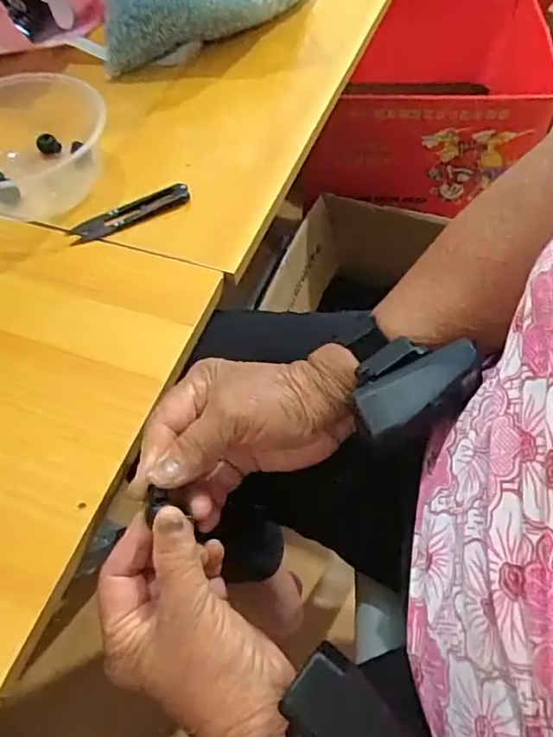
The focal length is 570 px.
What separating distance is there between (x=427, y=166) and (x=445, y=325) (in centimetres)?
64.4

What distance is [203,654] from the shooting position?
26.5 cm

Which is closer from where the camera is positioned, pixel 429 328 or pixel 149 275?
pixel 429 328

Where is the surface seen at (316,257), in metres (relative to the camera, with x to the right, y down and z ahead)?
(0.066, -0.184, 0.940)

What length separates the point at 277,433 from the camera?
312mm

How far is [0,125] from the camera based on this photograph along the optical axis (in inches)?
20.30

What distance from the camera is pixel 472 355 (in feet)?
0.939

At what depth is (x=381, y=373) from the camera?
0.963 ft

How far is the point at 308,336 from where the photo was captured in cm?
44.7

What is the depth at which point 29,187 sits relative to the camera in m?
0.489

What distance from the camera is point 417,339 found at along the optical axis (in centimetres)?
30.6

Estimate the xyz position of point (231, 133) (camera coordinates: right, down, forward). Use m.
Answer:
(-0.047, -0.242, 0.584)

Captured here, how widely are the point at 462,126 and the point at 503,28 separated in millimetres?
372

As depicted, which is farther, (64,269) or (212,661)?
(64,269)

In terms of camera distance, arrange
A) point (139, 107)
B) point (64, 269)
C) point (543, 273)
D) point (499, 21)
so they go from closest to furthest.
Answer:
point (543, 273)
point (64, 269)
point (139, 107)
point (499, 21)

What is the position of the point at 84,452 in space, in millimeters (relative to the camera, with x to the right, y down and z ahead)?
(-120, 53, 356)

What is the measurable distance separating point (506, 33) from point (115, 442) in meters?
1.064

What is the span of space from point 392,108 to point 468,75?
1.417ft

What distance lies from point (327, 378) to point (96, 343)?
0.178 metres

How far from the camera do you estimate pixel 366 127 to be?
808 mm

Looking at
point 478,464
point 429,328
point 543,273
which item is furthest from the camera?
point 429,328

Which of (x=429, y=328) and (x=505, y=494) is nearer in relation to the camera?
(x=505, y=494)

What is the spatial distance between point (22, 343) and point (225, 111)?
0.326 meters
